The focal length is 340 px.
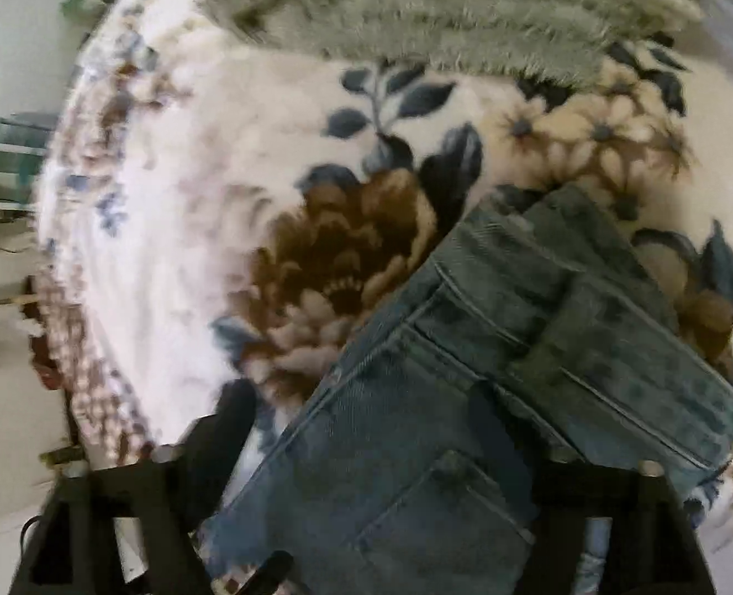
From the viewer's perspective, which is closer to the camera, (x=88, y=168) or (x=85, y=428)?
(x=88, y=168)

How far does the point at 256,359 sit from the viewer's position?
176mm

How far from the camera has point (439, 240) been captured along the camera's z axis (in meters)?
0.134

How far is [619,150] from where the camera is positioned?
0.100 m

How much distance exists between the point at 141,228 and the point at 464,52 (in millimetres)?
242

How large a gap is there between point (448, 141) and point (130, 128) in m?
0.279

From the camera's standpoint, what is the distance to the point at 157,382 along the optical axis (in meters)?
0.219

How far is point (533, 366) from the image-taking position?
11.0cm

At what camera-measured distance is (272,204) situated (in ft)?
0.539

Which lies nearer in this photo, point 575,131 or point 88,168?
point 575,131

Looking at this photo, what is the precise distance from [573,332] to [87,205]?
0.425 meters

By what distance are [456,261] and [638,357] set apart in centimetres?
8.1

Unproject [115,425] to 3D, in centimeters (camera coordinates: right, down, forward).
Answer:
(-26.1, 13.5, 26.5)

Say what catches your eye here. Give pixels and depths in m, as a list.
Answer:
- grey shaggy mat [418, 24]: 0.113 m
- pants [418, 445]: 0.133 m

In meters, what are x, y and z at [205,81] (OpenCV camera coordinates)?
(-0.109, -0.147, 0.178)

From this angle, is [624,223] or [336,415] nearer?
[624,223]

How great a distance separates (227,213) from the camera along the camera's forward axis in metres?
0.177

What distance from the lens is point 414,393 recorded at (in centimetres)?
13.3
